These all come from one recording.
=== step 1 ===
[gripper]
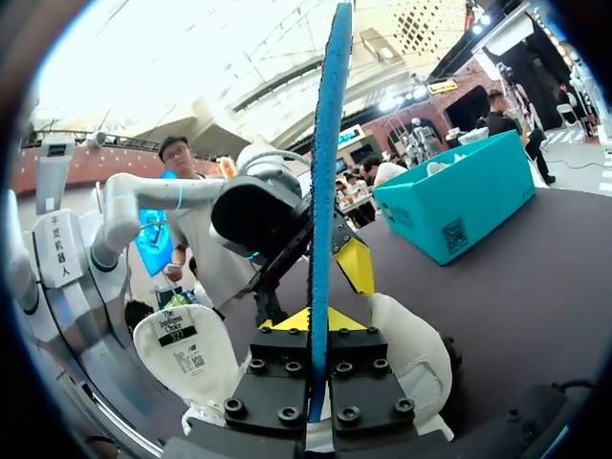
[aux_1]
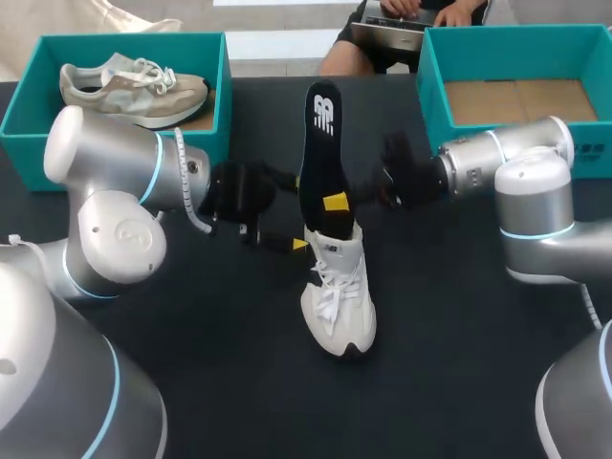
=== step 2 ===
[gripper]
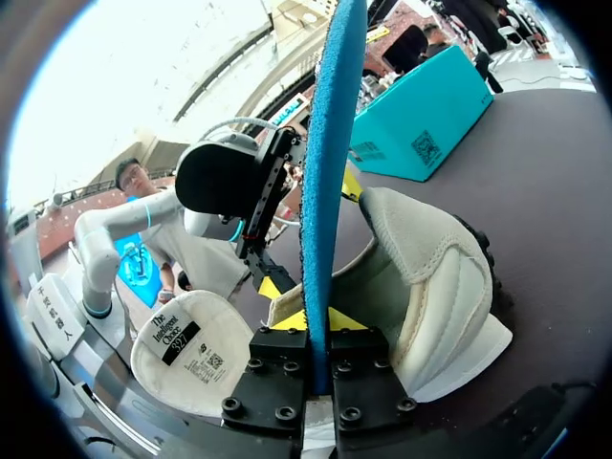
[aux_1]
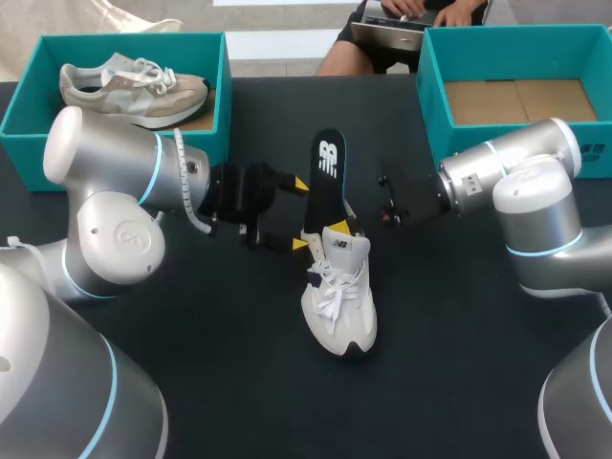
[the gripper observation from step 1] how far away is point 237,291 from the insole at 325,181 The distance is about 0.98 metres.
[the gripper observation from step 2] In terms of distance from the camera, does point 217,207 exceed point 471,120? No.
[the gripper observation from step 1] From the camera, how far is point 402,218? Close to 0.41 metres.
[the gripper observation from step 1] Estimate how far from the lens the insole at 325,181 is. I'd say 0.06 metres.
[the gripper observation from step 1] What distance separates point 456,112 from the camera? About 4.14 metres from the camera.
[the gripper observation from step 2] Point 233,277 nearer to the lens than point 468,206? No.
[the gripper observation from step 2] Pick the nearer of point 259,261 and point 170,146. Point 259,261 is nearer the lens.
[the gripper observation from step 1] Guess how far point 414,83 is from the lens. Close to 4.73 metres.
